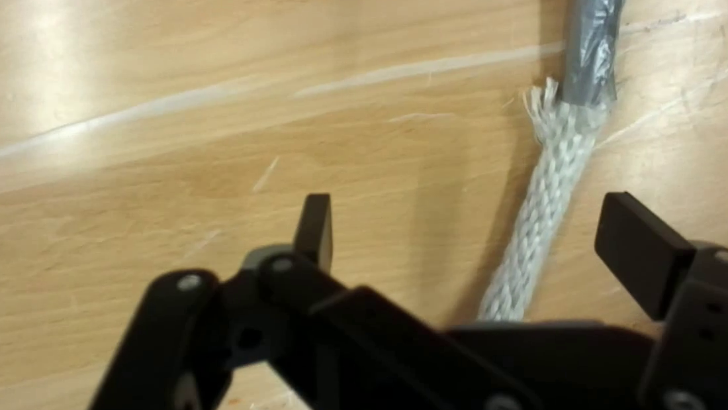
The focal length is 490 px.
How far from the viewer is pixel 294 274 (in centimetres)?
11.1

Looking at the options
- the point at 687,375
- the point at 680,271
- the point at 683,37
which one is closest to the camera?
the point at 687,375

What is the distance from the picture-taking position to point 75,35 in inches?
7.72

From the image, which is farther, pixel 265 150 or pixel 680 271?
pixel 265 150

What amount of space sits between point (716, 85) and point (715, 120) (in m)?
0.014

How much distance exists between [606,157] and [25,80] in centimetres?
24.2

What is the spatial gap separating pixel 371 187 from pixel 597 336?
0.129 m

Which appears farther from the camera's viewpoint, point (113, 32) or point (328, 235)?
point (113, 32)

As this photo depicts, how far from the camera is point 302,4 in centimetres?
19.1

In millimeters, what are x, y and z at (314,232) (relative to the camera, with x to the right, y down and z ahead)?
(-13, 7, 131)

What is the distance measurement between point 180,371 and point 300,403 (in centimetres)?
16.6

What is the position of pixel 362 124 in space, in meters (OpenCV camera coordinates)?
(-0.001, -0.033, 0.202)

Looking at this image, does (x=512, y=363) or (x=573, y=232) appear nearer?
(x=512, y=363)

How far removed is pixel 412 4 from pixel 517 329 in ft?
0.463

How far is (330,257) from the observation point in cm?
14.4

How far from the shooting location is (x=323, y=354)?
9.8 cm

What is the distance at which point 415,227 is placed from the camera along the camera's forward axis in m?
0.213

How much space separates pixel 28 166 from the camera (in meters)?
0.209

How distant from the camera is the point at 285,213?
0.697ft

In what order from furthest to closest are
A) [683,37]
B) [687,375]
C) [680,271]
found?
1. [683,37]
2. [680,271]
3. [687,375]

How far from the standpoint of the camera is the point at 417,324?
0.087 meters

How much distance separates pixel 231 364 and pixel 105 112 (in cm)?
13.7

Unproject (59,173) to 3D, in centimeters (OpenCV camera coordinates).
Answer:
(-12.7, -1.3, 21.0)
